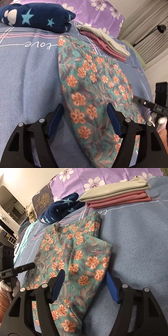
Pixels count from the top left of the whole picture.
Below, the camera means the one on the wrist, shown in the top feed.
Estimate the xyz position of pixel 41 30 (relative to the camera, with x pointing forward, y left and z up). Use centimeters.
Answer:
(18.0, 13.3, 16.9)

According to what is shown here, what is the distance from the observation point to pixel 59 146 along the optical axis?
8.5cm

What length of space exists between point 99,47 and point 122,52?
141 mm

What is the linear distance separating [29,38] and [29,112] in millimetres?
185

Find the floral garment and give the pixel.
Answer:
(90, 90)

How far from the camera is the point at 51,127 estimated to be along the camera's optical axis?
6.8 centimetres

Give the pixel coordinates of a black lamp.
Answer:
(161, 28)

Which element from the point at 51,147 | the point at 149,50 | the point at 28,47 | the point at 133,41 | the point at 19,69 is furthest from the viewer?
the point at 133,41

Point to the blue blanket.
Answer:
(15, 77)

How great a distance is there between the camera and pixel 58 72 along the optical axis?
0.457 ft

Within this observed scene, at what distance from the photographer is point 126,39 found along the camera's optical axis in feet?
3.729

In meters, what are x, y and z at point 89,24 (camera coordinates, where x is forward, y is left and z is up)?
(0.726, -0.057, 0.690)

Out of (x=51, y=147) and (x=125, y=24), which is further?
(x=125, y=24)

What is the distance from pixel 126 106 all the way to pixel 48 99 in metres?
0.176

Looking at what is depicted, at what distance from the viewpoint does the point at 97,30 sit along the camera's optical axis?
290mm

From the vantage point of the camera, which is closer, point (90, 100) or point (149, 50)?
point (90, 100)

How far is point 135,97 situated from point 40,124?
23.5 cm

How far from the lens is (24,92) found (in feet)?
0.312

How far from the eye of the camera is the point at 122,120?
7.2cm

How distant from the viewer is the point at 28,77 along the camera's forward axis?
10.7cm
